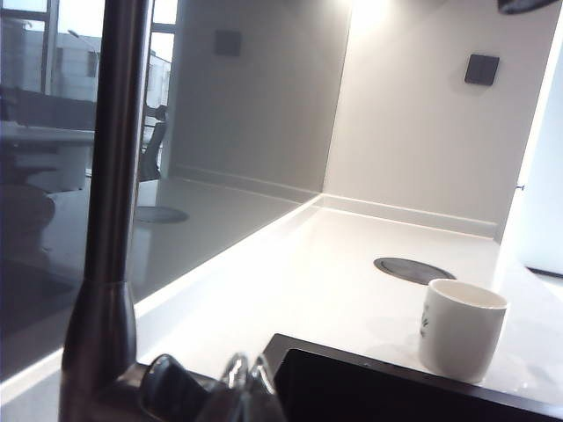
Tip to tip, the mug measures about 12.0 centimeters.
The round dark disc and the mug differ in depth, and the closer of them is the mug.
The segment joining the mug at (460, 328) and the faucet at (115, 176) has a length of 38.6 centimeters.
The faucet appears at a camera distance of 21.2 centimeters.
